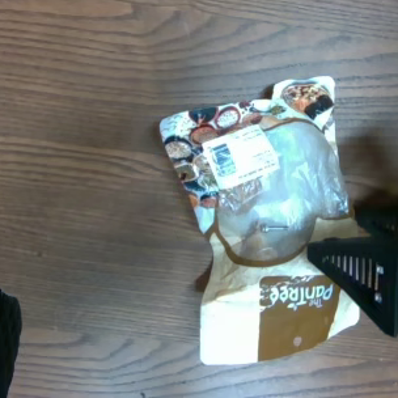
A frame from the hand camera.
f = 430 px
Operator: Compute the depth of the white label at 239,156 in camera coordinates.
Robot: Roughly 31.6 cm from the viewpoint.
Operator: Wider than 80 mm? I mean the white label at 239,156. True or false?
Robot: False
